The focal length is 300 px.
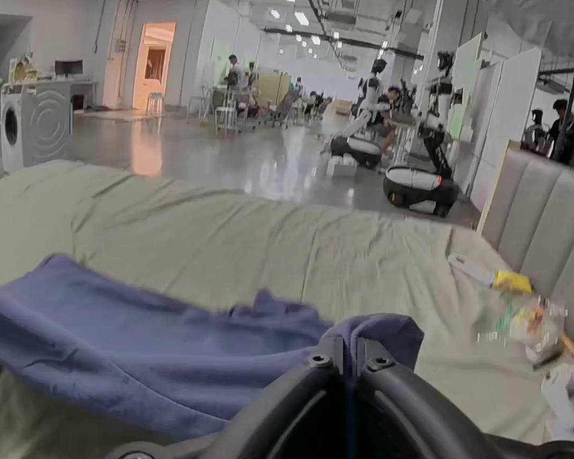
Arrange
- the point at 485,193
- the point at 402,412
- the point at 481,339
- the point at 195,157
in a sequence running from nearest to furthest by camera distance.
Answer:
the point at 402,412 < the point at 481,339 < the point at 485,193 < the point at 195,157

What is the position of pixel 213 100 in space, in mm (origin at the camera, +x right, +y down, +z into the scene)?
(-1741, -2825, 6320)

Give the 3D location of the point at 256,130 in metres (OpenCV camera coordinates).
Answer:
(-0.648, -1.904, 5.719)

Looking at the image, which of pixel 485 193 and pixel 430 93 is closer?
pixel 430 93

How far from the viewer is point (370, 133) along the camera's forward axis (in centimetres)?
422.9

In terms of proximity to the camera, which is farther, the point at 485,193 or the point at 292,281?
the point at 485,193

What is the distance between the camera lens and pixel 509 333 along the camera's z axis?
1.555ft

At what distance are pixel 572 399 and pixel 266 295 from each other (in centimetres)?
57.4

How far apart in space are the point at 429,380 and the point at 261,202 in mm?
770

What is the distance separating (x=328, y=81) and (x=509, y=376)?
715.6 cm

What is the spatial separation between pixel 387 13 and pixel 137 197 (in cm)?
761.9

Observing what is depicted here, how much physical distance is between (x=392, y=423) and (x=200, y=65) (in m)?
7.47

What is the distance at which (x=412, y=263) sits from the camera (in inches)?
28.98

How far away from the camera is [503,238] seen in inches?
31.45

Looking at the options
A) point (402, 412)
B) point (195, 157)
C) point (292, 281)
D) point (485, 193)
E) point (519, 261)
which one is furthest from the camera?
point (195, 157)

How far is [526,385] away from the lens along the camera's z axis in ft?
1.18

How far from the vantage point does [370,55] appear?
604.0 centimetres

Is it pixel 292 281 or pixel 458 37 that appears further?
pixel 458 37

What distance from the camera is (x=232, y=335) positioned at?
0.46 metres

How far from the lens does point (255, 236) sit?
0.79 metres

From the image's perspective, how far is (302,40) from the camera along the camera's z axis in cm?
631.7

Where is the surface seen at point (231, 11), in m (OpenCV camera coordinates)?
(-1.671, -5.321, 6.244)

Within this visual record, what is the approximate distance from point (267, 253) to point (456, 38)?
235.04 inches
